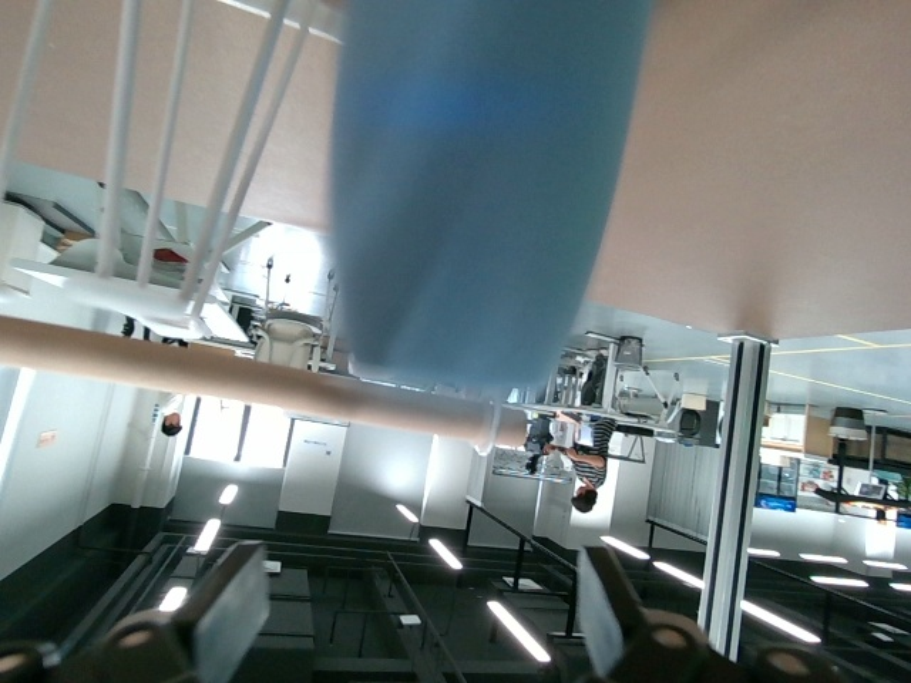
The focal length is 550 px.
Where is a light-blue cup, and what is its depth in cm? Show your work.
Position in the image: (470, 187)
Edge pixels: (332, 174), (611, 198)
Size in pixels = √((611 − 332)² + (198 − 174)²) = 280 px
Actual size ≈ 7.4 cm
Distance from the camera = focal length × actual size ÷ size in pixels = 550 × 7.4 ÷ 280 = 14.5 cm
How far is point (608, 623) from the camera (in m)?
0.12
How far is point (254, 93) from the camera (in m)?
0.21
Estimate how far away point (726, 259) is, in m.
0.48
